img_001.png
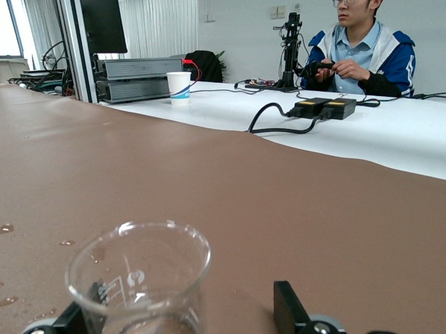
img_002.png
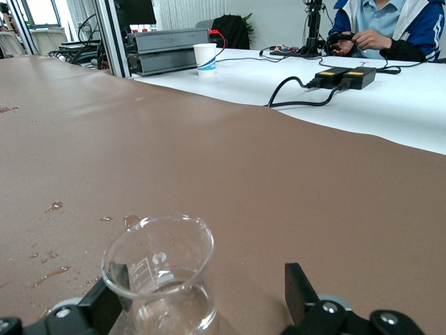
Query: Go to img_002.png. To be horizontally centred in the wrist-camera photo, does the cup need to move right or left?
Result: Right
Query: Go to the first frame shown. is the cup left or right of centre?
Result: Left
